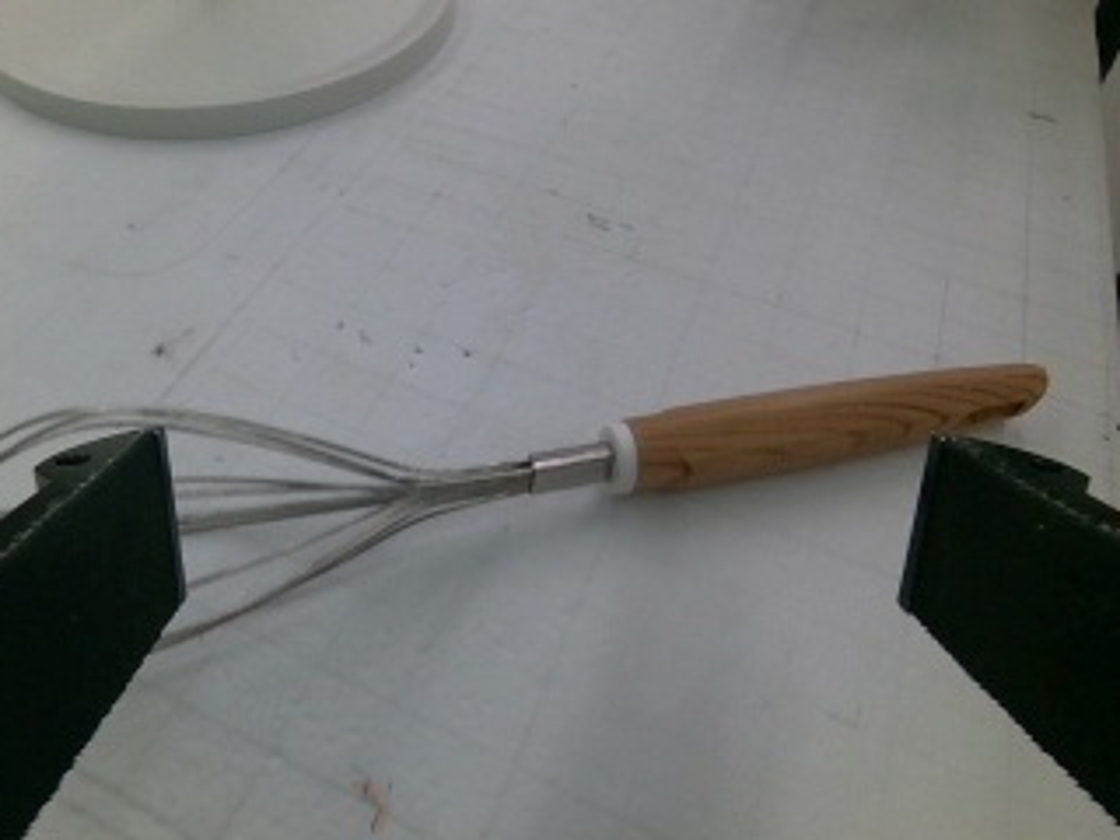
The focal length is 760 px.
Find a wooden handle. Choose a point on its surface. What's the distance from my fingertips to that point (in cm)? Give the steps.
Where the fingertips would meet: at (534, 463), depth ≈ 11.2 cm
Wooden handle: at (757, 435), depth ≈ 18.5 cm
Ahead = object depth - fingertip depth = 18.5 - 11.2 = 7.3 cm
Right of the fingertips ≈ 6.2 cm
Down from the fingertips ≈ -0.2 cm
Distance = √(ahead² + right² + down²) = √(7.3² + 6.2² + (-0.2)²) = 9.6 cm
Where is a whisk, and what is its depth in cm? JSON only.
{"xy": [691, 446], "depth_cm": 18.2}
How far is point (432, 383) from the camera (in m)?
0.214
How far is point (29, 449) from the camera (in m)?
0.197
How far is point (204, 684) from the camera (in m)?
0.162
